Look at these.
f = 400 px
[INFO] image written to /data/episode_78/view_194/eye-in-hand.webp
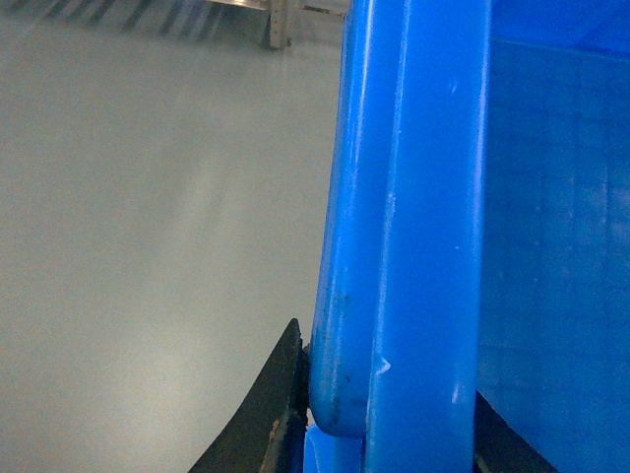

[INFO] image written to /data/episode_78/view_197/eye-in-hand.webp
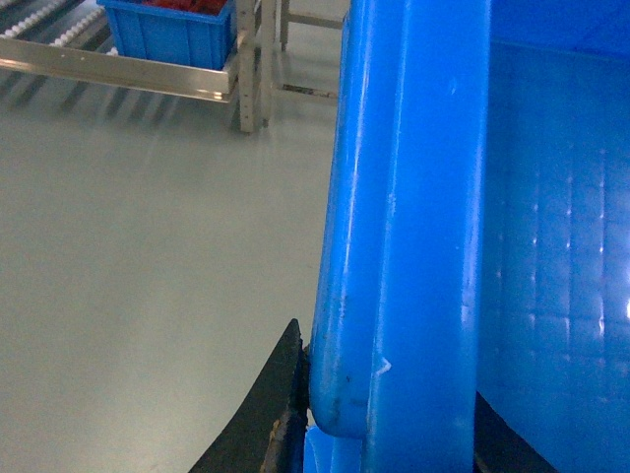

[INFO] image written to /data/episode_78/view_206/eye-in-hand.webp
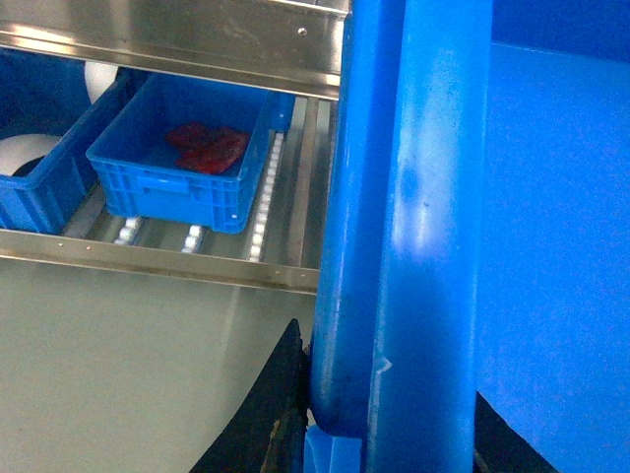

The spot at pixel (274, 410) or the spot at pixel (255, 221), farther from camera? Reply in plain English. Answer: That's the spot at pixel (255, 221).
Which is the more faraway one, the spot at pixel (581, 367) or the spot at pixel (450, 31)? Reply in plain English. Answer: The spot at pixel (581, 367).
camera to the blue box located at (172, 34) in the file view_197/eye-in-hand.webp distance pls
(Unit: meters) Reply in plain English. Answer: Somewhere near 1.116 meters.
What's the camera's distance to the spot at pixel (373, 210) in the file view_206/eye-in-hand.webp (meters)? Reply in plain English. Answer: Depth: 0.075 meters.
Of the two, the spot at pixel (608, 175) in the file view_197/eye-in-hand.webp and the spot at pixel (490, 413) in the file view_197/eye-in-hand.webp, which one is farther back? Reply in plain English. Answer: The spot at pixel (608, 175) in the file view_197/eye-in-hand.webp is further away.
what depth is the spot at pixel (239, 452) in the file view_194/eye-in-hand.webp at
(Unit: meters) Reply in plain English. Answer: Its depth is about 0.062 meters.
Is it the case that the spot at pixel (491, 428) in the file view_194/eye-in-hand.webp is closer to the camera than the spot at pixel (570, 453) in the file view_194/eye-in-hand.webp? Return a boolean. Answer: True
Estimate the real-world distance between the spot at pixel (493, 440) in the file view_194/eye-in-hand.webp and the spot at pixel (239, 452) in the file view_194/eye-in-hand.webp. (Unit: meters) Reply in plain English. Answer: Roughly 0.040 meters.
